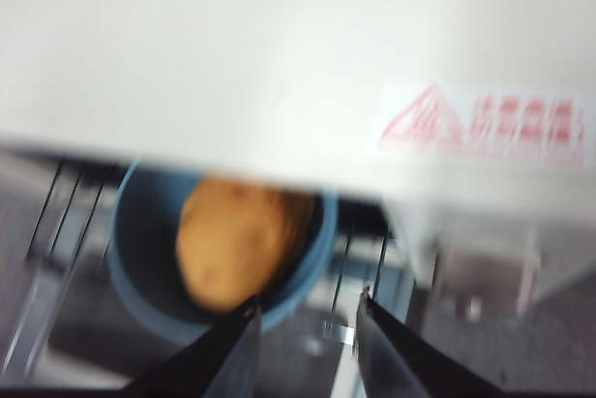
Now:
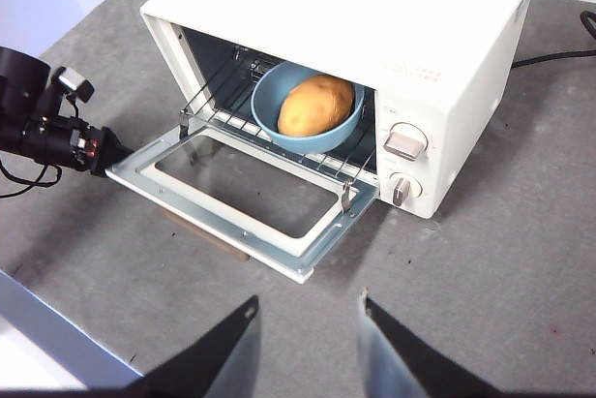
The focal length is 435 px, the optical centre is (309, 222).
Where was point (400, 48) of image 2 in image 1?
[411, 45]
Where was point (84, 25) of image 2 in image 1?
out of view
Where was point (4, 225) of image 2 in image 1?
out of view
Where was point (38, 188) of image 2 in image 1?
out of view
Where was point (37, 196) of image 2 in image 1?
out of view
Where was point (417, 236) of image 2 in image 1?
[500, 324]
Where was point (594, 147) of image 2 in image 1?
out of view
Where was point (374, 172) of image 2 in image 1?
[397, 253]
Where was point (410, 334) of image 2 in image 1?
on the gripper
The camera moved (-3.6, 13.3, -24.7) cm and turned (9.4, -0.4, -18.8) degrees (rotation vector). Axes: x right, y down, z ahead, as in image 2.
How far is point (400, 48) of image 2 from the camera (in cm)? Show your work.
Same point in image 1: (411, 45)
Lens distortion: small
Corrected for the turn = (411, 45) rotated by (-9.4, 0.4, 18.8) degrees = (448, 162)
Disparity in y = 162 - 48 = 114 px
Pixels from centre = 162 - 222 = -60 px
Depth = (focal length · move down - pixels from centre · move ahead) / disparity = (435 · 13.3 - (-60) · (-24.7)) / 114 = (5785.5 - 1482) / 114 = 4303.5 / 114 = 37.8 cm
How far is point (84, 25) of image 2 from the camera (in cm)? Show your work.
Same point in image 1: out of view, so can't triangulate
Estimated depth ≈ 84.5 cm
